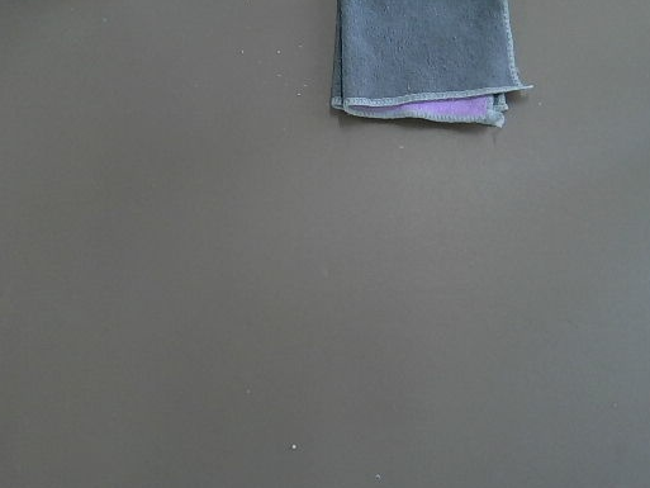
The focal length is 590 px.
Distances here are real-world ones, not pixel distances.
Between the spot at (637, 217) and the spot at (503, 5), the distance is 182 millimeters.
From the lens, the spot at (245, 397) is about 356 millimeters away.
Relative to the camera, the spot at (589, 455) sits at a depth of 334 millimeters.
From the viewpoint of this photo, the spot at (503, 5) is 431 millimeters away.
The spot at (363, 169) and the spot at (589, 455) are 228 millimeters apart.
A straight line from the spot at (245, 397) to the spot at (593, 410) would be 210 millimeters long.
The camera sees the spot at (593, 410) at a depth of 343 millimeters.
